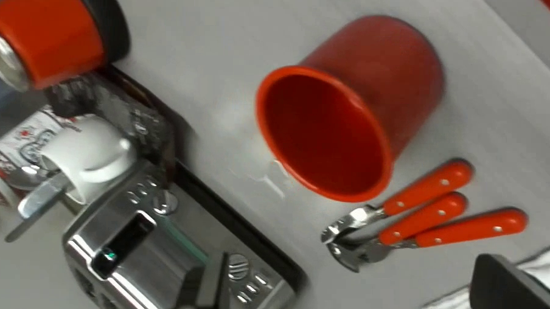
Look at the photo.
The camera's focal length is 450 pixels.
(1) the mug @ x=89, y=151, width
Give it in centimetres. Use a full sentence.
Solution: The physical width of the mug @ x=89, y=151 comes out to 8.7 cm.
